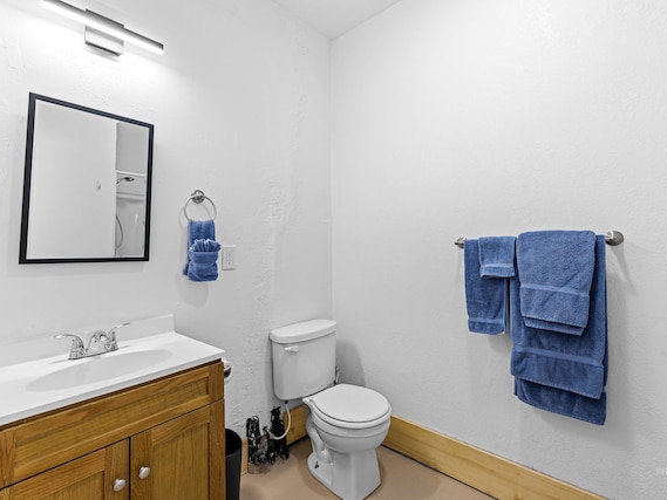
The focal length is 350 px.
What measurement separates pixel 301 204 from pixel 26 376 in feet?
4.85

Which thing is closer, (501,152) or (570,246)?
(570,246)

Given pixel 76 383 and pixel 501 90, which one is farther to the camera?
pixel 501 90

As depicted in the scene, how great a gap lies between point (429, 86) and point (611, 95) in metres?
0.85

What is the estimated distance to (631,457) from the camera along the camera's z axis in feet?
4.27

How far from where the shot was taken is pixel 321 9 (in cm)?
211

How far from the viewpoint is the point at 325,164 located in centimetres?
235

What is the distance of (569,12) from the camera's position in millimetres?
1443

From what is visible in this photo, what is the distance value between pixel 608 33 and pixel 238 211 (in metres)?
1.82

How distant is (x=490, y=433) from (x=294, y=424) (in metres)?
1.11

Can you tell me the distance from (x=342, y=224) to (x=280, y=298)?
647 millimetres

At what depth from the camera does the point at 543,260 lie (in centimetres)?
143

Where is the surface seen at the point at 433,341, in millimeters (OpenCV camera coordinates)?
(548, 501, 1876)

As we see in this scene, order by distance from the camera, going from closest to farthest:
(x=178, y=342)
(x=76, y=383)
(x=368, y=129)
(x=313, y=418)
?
1. (x=76, y=383)
2. (x=178, y=342)
3. (x=313, y=418)
4. (x=368, y=129)

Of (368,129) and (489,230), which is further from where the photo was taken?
(368,129)

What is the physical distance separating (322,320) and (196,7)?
1816mm

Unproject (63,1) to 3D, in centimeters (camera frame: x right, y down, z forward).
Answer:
(-99, -91, 131)

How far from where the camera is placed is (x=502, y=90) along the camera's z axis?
163 cm

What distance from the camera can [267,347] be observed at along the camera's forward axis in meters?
1.99

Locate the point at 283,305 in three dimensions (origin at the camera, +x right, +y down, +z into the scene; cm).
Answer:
(-30, 33, 207)

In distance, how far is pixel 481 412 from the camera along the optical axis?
1697 millimetres

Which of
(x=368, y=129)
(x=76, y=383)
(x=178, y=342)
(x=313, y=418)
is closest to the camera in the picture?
(x=76, y=383)

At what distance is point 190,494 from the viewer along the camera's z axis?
1.20 metres
